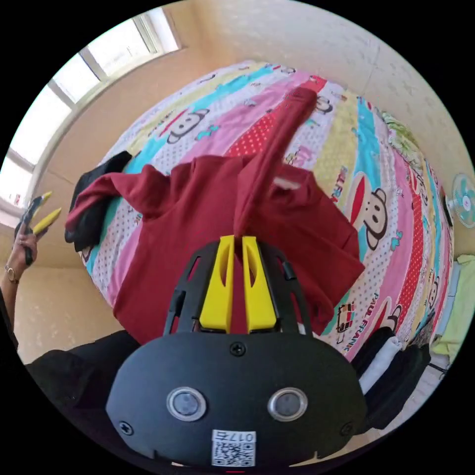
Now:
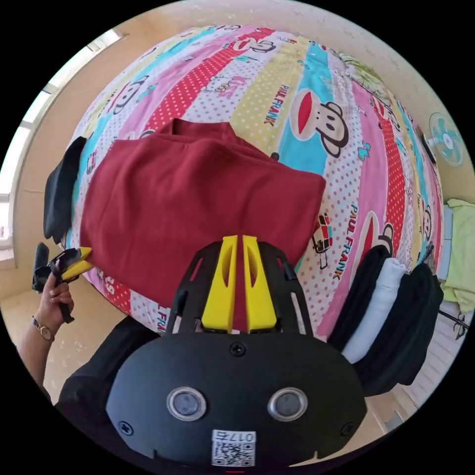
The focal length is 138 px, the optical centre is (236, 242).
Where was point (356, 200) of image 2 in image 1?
[379, 288]
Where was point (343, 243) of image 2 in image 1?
[359, 324]
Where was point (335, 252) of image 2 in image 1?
[351, 331]
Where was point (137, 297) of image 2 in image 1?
hidden
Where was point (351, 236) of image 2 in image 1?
[367, 318]
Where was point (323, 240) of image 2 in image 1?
[345, 322]
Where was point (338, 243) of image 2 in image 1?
[356, 324]
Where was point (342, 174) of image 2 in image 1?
[374, 266]
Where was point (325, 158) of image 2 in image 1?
[365, 252]
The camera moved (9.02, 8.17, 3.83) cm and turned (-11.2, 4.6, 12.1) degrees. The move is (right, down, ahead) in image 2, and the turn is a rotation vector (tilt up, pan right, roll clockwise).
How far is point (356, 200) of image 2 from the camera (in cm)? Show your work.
In image 1: (379, 288)
Lens distortion: too large to triangulate
Depth ≈ 22.0 cm
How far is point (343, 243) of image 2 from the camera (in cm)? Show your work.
In image 1: (359, 324)
Lens distortion: too large to triangulate
Depth ≈ 22.6 cm
